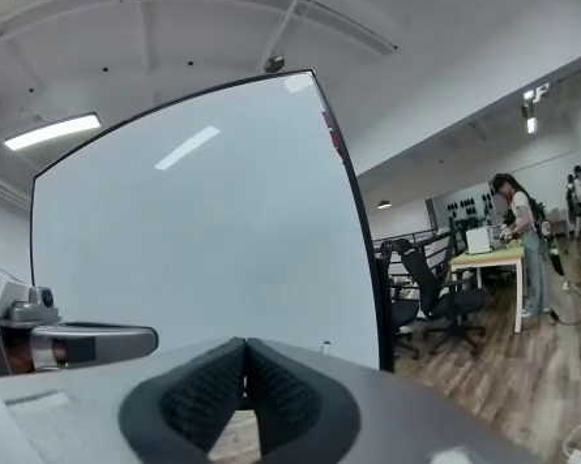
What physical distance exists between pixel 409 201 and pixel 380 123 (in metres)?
2.611

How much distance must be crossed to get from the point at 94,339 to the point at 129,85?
313.1 cm

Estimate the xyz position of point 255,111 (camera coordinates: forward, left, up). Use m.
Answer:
(0.486, 0.084, 0.331)

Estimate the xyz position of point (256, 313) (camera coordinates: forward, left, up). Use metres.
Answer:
(0.428, 0.074, -0.189)

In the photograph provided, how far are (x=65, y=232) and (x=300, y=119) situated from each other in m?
0.816

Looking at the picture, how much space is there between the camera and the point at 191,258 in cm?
42.6

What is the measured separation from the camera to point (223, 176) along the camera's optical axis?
45.6 centimetres

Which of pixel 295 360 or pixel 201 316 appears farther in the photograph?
pixel 201 316

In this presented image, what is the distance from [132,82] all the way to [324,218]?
300.9 centimetres

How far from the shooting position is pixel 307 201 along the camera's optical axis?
469mm

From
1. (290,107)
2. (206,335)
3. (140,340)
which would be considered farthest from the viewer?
(290,107)

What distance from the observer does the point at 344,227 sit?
1.545ft

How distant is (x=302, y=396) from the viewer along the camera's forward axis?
6.5 cm

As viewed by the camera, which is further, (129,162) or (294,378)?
(129,162)

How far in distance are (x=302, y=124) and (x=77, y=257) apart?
77.6 cm

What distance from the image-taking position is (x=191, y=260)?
425 millimetres

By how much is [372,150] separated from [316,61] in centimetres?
143.6

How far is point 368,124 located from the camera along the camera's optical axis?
2621 mm

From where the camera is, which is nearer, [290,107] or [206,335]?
[206,335]

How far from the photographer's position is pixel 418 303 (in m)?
2.000

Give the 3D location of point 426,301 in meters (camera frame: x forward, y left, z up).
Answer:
(1.882, -1.452, -0.704)

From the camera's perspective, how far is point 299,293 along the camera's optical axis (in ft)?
1.454

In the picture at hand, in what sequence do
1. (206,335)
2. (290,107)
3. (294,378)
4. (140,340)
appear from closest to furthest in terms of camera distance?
(294,378) → (140,340) → (206,335) → (290,107)
